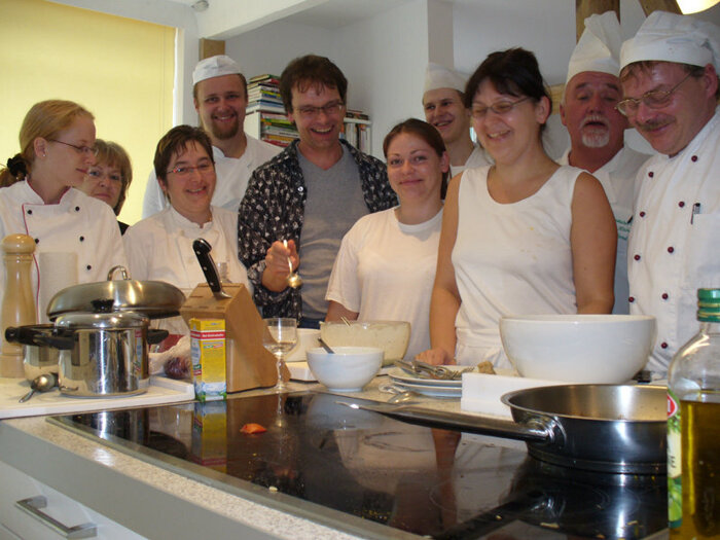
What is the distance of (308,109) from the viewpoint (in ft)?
8.79

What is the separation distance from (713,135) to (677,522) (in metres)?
1.66

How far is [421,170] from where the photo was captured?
2.40 m

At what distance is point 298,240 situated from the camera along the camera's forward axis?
8.77ft

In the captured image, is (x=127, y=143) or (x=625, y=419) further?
(x=127, y=143)

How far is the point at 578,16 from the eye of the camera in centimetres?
369

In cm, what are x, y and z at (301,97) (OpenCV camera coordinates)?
(-22, -65, 267)

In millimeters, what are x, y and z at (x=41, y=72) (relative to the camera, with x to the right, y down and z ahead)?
(-2019, -1252, 4500)

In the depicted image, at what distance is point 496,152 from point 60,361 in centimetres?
126

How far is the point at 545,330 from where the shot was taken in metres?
1.07

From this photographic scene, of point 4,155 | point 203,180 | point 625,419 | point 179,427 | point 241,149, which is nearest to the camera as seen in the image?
point 625,419

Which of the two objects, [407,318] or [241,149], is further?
[241,149]

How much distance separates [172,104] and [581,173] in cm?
374

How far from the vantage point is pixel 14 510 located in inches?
47.3

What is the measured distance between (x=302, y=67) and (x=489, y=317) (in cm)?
132

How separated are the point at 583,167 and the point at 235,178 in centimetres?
160

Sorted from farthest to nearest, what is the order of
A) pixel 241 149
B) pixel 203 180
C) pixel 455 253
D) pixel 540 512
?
pixel 241 149, pixel 203 180, pixel 455 253, pixel 540 512

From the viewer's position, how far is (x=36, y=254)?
2416 millimetres

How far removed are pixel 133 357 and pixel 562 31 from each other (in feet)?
18.9

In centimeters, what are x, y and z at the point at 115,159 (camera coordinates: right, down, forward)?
(-116, -52, 338)

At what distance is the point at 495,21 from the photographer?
570 cm

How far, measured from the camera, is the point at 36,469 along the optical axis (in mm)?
1084

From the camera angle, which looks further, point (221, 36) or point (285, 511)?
point (221, 36)
